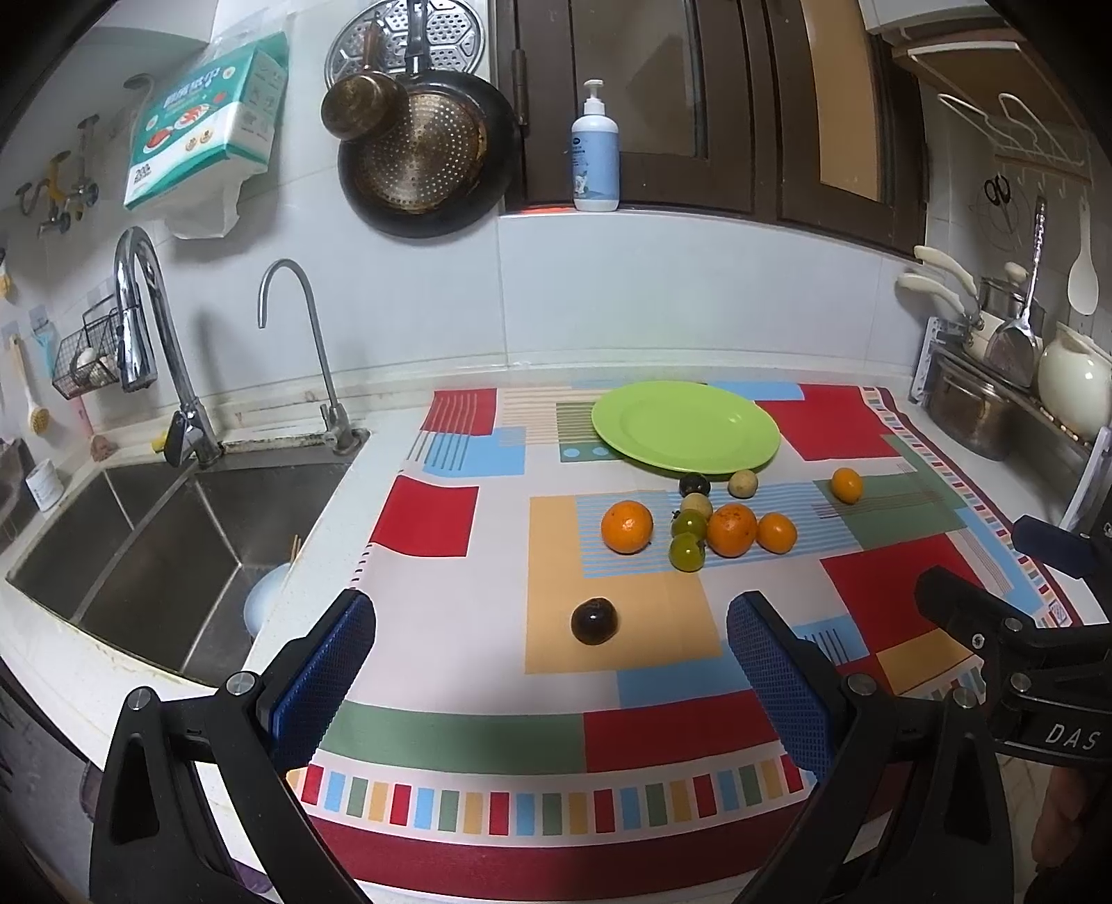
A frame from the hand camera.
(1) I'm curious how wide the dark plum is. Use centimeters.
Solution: 3.0
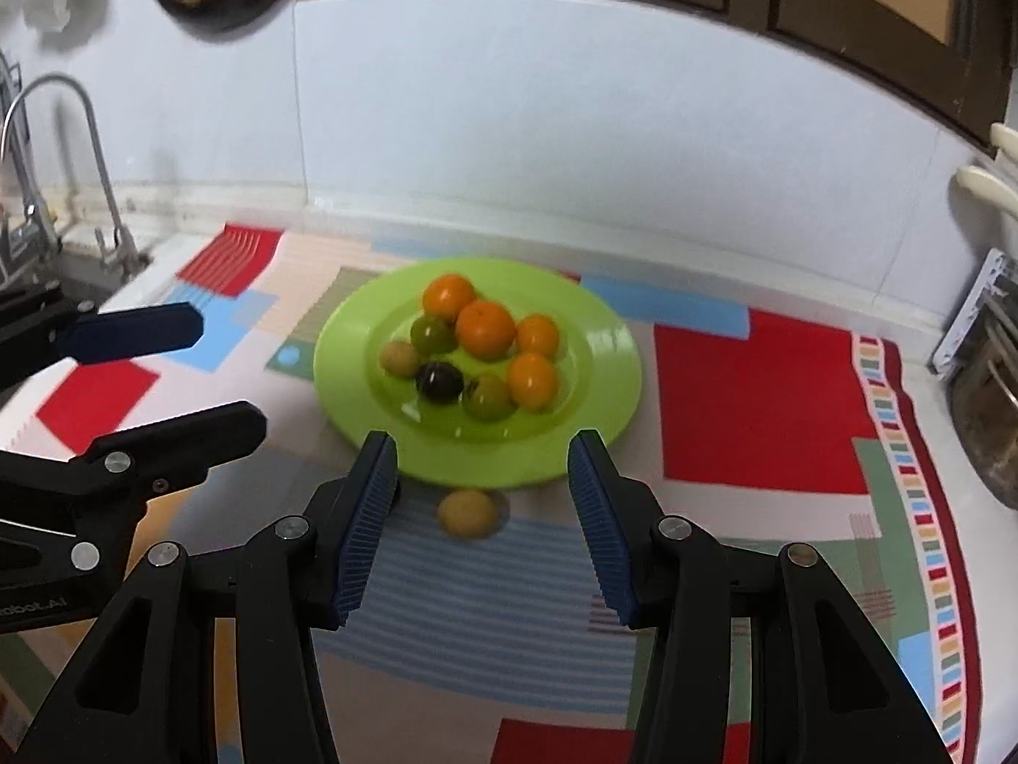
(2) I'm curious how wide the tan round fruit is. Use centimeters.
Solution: 3.1
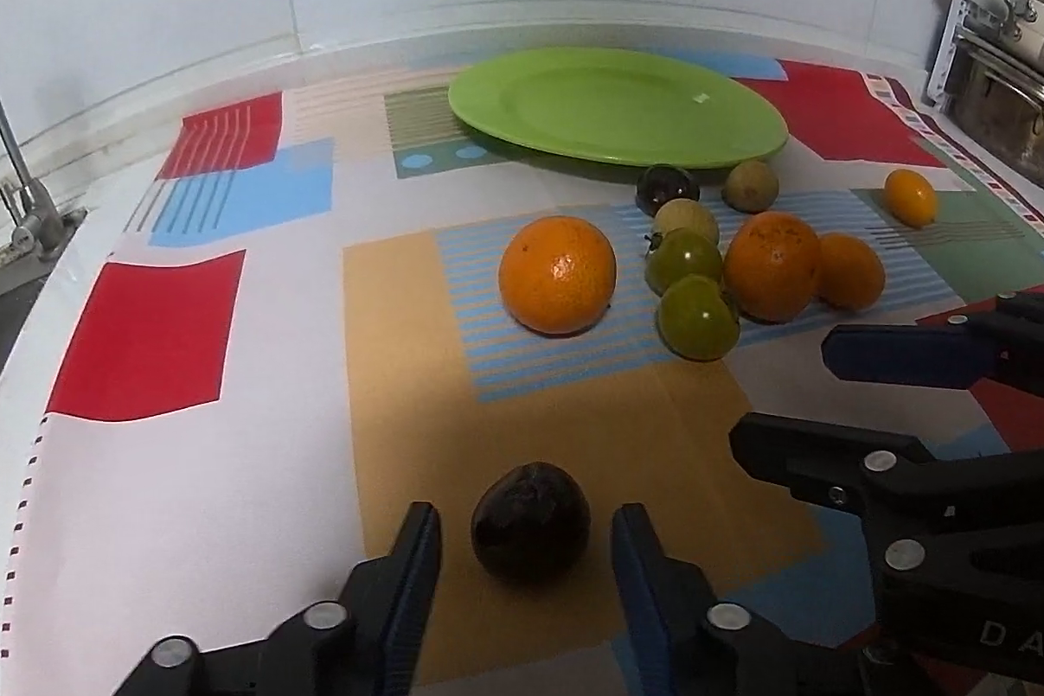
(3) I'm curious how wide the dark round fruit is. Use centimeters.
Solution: 3.0
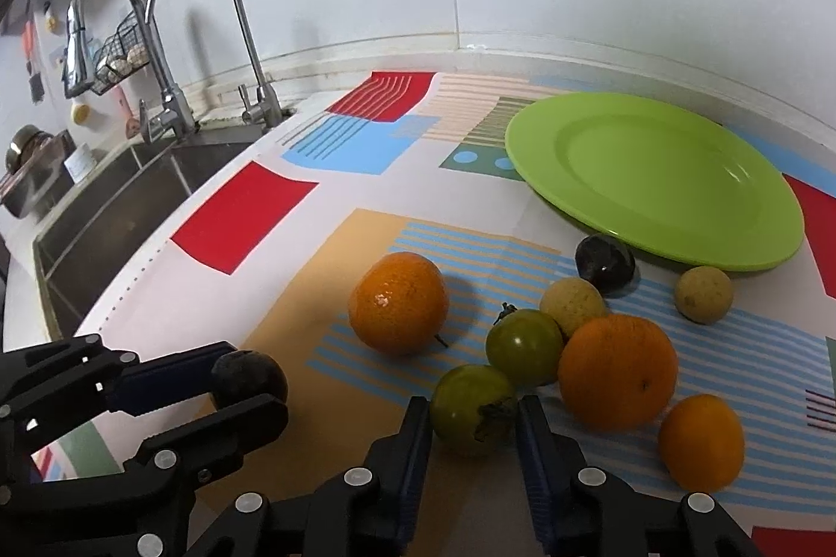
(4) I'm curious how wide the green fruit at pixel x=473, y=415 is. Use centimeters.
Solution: 2.6
